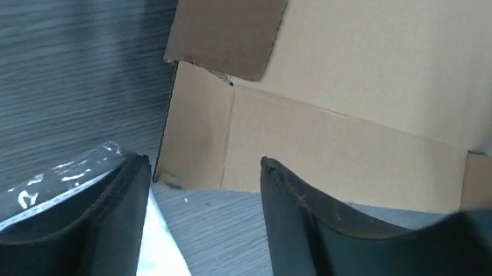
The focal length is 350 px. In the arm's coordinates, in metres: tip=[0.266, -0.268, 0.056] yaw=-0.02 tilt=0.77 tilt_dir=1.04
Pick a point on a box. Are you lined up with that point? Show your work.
Box: pixel (345, 21)
Spot straight below the gripper: (191, 156)
Offset right in the picture ~ 0.104 m
Offset up in the picture ~ 0.065 m
Picture right, in the arm's axes = (cos(yaw), sin(yaw)) = (cos(-0.02), sin(-0.02)) = (1.000, -0.020)
Picture up, in the arm's axes = (-sin(yaw), cos(yaw)) = (0.020, 1.000)
Move = offset right * picture right + offset up * picture up = 0.104 * (1.000, -0.020) + 0.065 * (0.020, 1.000) = (0.105, 0.063) m
Target = tip + move = (0.266, -0.268) + (0.105, 0.063) = (0.371, -0.205) m
Distance to move = sqrt(0.105**2 + 0.063**2) = 0.122 m
Lined up (within 0.02 m)? 0.122 >= 0.02, so no
